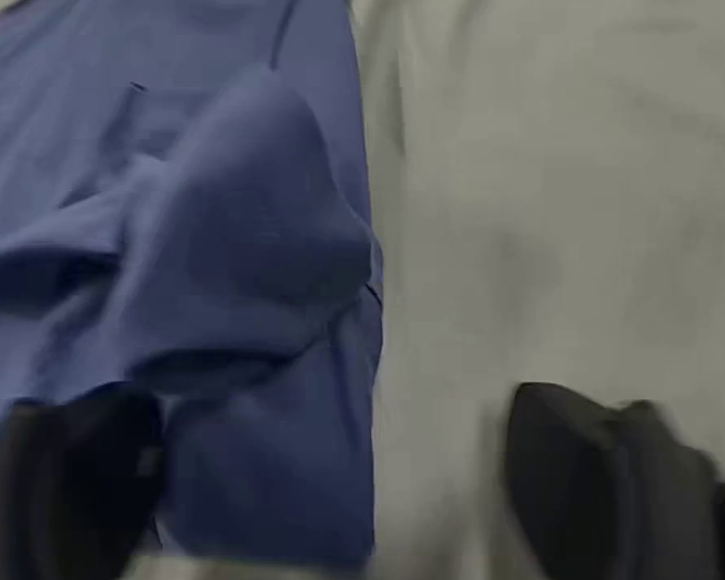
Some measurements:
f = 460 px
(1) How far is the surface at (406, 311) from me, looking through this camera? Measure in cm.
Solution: It's roughly 12.9 cm from the lens.
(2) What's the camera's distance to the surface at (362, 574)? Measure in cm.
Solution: I'd say 10.9 cm.
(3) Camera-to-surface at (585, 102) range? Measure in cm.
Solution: Around 14.4 cm.
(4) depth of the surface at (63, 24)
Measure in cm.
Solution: About 21.9 cm.
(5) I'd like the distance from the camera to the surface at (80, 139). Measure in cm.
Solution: Depth: 17.4 cm.
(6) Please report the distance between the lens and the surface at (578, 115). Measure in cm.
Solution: That's 14.2 cm.
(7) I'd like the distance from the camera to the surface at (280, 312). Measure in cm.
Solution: About 11.3 cm.
